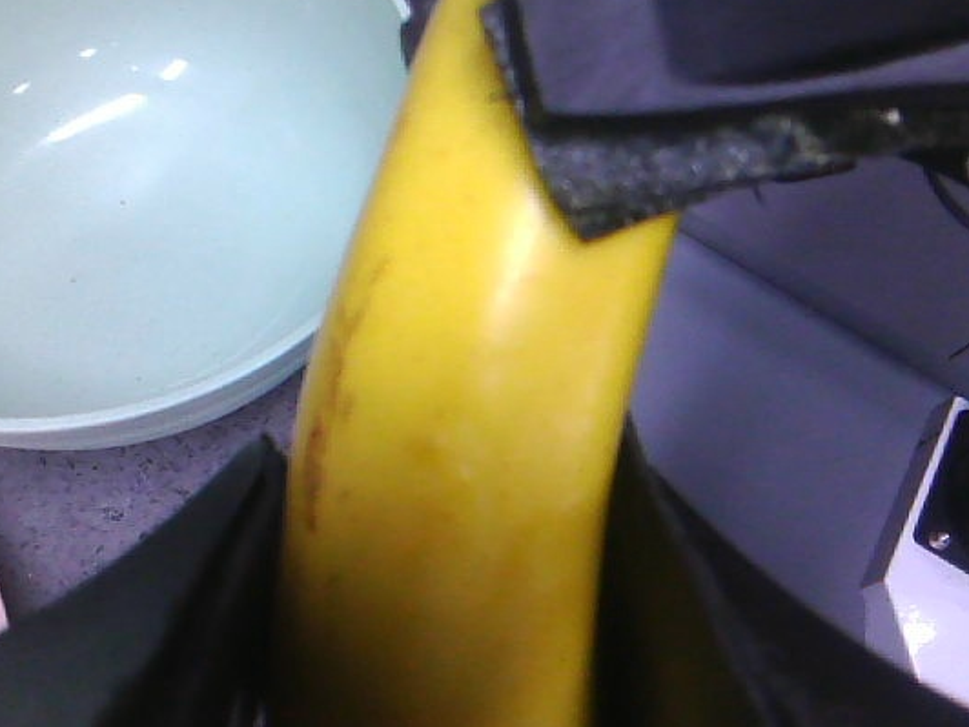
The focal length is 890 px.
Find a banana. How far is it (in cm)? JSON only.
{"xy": [469, 381], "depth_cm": 9.5}
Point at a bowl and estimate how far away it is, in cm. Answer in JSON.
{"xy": [133, 113], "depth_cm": 33.9}
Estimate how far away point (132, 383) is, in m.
0.30
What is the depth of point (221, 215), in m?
0.33
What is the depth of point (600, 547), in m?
0.11
